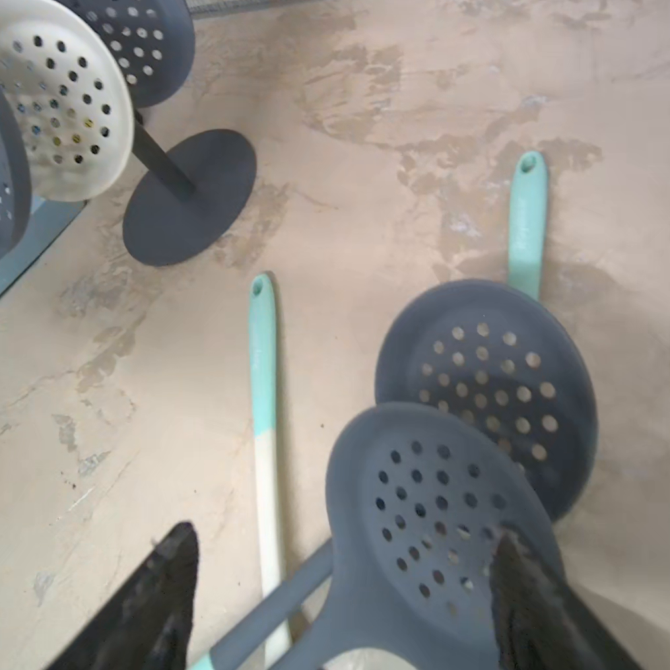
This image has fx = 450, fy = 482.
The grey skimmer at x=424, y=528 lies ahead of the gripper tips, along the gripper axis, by 6.5 centimeters.
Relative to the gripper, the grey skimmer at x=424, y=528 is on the right.
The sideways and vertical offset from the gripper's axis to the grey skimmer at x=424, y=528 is 3.2 centimeters to the right and 7.3 centimeters down.
